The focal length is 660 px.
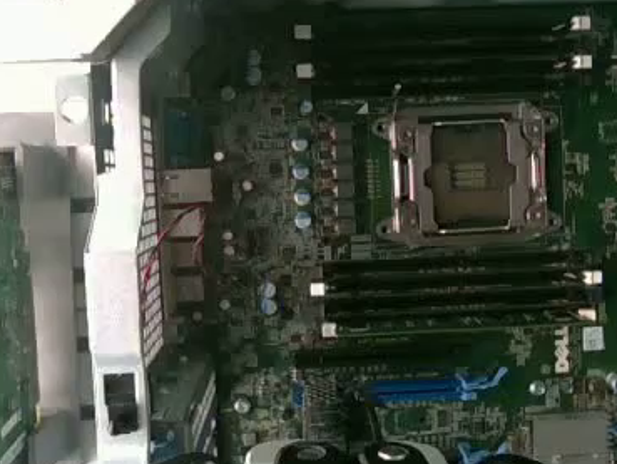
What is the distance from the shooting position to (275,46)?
0.35 m

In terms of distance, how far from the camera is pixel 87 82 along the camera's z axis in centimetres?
21.9

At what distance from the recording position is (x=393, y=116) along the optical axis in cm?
35.5

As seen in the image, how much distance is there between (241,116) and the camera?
35.4 cm

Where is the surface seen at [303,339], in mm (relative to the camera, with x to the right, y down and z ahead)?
(-3, 58, 365)

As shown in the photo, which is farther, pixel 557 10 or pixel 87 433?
pixel 87 433

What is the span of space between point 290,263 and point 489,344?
11.9 centimetres

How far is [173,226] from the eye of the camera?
330 mm

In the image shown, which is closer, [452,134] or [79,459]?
[452,134]

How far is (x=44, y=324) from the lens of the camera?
14.71 inches

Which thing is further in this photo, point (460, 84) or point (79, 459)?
point (79, 459)

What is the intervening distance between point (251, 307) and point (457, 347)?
11.5cm

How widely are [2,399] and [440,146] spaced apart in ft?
0.84

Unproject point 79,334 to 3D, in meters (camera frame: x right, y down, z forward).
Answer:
(-0.130, 0.058, 0.377)

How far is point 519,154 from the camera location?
35.7cm

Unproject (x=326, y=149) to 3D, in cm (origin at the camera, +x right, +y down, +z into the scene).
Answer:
(1.0, -4.5, 35.6)

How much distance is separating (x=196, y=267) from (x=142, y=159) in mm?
129

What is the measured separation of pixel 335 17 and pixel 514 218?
14.6 cm

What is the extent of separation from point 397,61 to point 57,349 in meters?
0.25

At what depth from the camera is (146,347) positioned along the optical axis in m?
0.22

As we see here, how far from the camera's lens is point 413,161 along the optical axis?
0.35 metres
